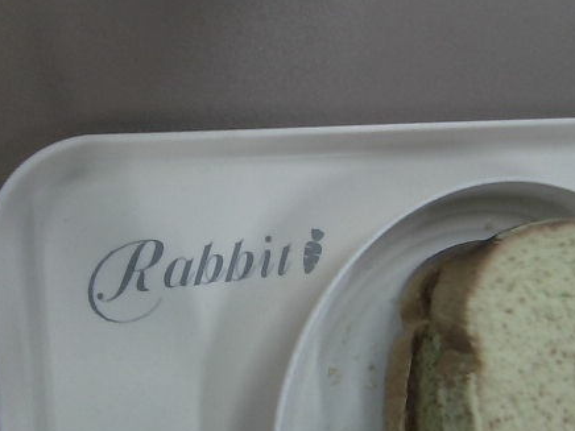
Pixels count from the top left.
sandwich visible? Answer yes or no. Yes
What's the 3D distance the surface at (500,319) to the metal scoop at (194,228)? I can't answer that: there isn't a metal scoop in the photo.
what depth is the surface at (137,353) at Approximately 213 millimeters.
